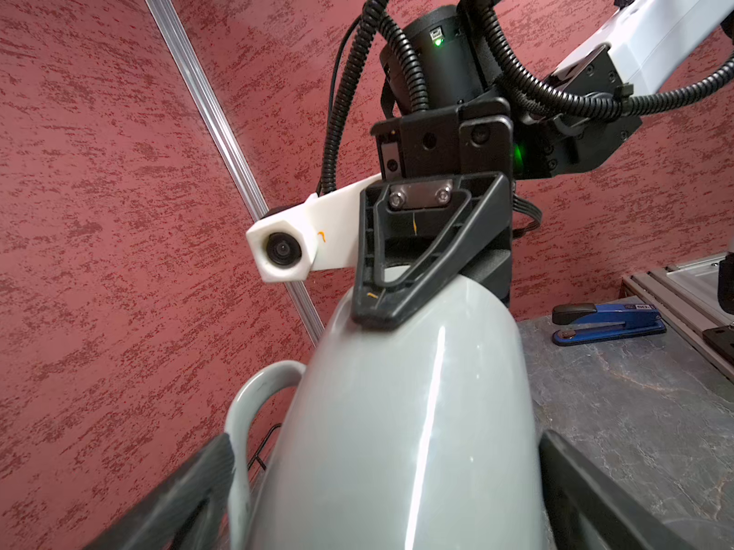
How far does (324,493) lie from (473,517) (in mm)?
29

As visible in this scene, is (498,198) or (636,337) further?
(636,337)

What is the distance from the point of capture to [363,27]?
0.15 m

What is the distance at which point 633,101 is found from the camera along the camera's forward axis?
172 millimetres

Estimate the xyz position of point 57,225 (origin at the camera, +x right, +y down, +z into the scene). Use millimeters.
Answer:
(-408, -61, 430)

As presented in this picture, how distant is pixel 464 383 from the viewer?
0.08 meters

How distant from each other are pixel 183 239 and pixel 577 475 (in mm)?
660

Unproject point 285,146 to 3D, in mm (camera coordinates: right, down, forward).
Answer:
(-188, -280, 729)

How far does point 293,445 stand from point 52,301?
0.50m

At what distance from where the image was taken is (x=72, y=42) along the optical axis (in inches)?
20.00

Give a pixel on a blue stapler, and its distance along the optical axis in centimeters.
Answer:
[608, 323], 48.8 centimeters

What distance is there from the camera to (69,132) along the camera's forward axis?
0.47m

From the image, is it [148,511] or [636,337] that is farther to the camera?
[636,337]

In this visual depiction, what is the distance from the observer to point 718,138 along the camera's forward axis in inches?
19.51

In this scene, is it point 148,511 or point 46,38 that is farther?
point 46,38

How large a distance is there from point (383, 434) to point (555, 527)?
0.202ft

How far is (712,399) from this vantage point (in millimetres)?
345

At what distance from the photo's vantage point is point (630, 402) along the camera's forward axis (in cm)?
38.6
